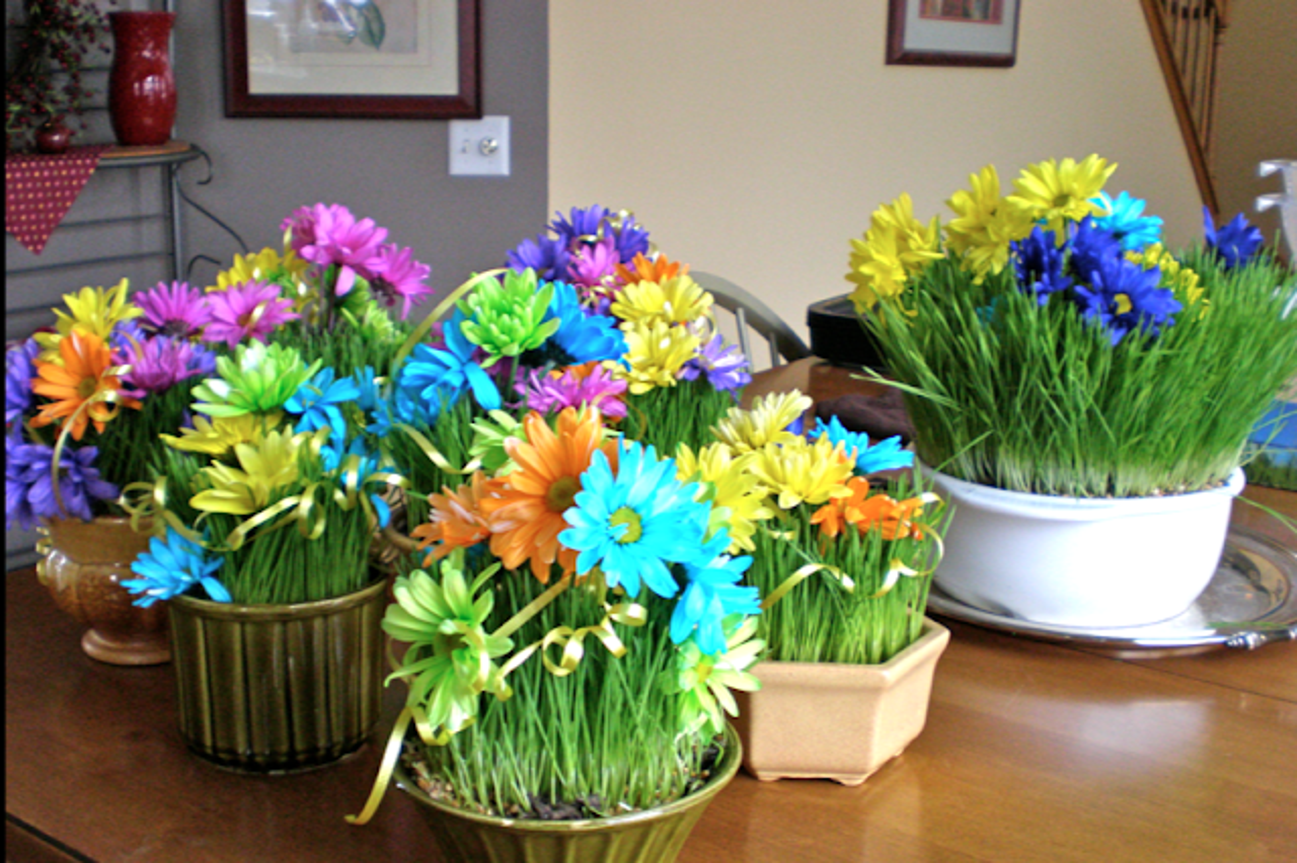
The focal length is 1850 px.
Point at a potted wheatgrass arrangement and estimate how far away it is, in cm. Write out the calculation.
Location: (835, 594)
Edges: (803, 396), (848, 780)
Size in pixels = √((848 − 803)² + (780 − 396)²) = 387 px
Real size ≈ 24.0 cm
Distance from the camera = focal length × real size ÷ size in pixels = 1850 × 24.0 ÷ 387 = 114.7 cm
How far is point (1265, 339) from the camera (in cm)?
133.0
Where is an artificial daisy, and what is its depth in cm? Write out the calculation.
Location: (446, 643)
Edges: (432, 568), (459, 730)
Size in pixels = √((459 − 432)² + (730 − 568)²) = 164 px
Real size ≈ 8.4 cm
Distance from the camera = focal length × real size ÷ size in pixels = 1850 × 8.4 ÷ 164 = 94.8 cm
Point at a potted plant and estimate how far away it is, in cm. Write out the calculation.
Location: (1077, 387)
Edges: (992, 169), (1154, 618)
Size in pixels = √((1154 − 992)² + (618 − 169)²) = 477 px
Real size ≈ 34.2 cm
Distance from the camera = focal length × real size ÷ size in pixels = 1850 × 34.2 ÷ 477 = 132.6 cm
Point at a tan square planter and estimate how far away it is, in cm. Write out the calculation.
Location: (837, 714)
Edges: (744, 748), (949, 639)
Size in pixels = √((949 − 744)² + (748 − 639)²) = 232 px
Real size ≈ 14.3 cm
Distance from the camera = focal length × real size ÷ size in pixels = 1850 × 14.3 ÷ 232 = 114.0 cm
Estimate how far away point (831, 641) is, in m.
1.15
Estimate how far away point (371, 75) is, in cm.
375.7
